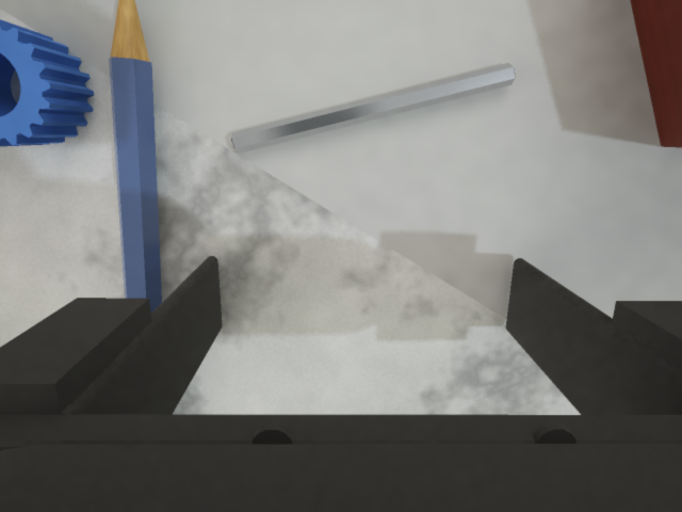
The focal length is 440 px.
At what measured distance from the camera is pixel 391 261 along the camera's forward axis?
0.435ft

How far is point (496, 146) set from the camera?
0.408 feet

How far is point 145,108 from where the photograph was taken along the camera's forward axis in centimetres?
11.1

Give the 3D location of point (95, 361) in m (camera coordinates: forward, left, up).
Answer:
(0.064, 0.036, -0.015)

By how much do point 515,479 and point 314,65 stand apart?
0.348 ft

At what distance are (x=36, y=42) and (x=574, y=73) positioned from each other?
0.442 feet

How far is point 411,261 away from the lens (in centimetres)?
13.3

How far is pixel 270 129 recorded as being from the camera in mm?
116

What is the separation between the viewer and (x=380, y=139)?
12.3 centimetres

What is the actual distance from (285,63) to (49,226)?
81 mm

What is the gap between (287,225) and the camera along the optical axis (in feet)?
0.42

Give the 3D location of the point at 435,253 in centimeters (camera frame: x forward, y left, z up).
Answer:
(13.2, -2.8, 0.1)

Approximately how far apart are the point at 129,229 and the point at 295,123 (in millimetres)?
52

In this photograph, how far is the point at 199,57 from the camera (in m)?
0.12
